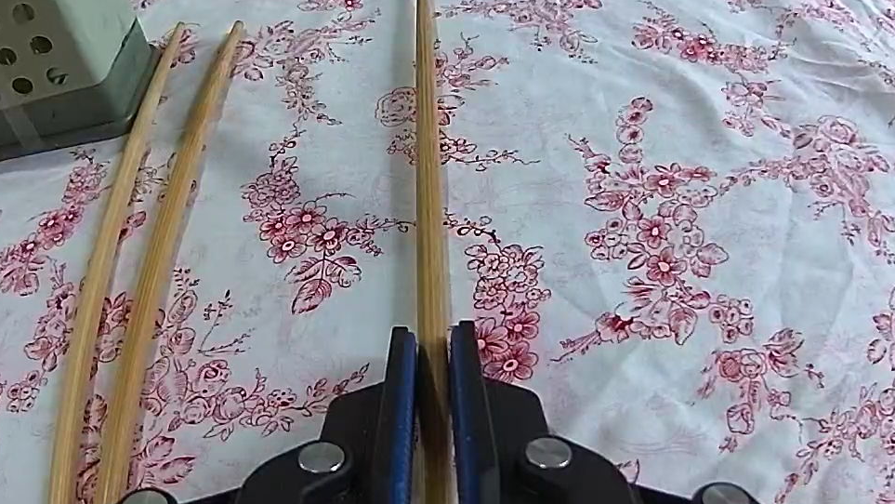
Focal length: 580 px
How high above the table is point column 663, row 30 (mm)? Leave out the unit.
0
